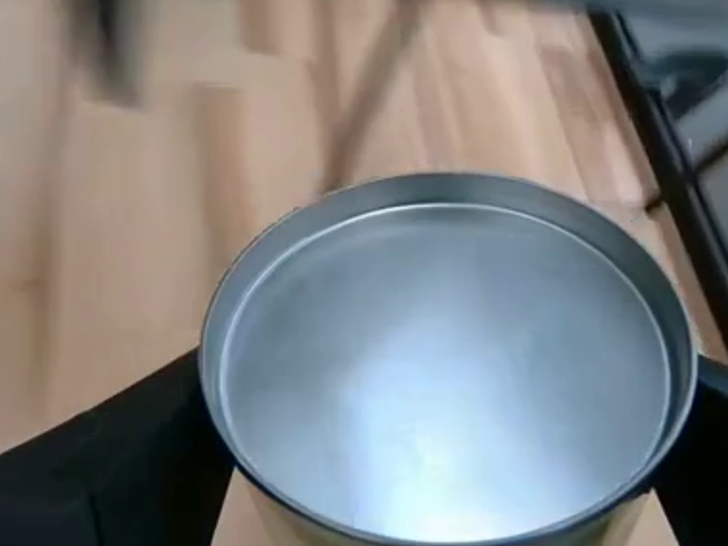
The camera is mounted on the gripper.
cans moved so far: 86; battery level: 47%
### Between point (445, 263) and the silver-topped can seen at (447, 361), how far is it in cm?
2.0 centimeters

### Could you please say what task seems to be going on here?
A gripper seems to be holding or grasping a round metal-topped container over a wooden surface.

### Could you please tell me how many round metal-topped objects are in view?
Just one

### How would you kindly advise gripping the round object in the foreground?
Hold it gently by its sides

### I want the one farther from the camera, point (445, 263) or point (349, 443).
Point (445, 263)

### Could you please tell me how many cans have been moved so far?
So far, 86 cans have been moved.

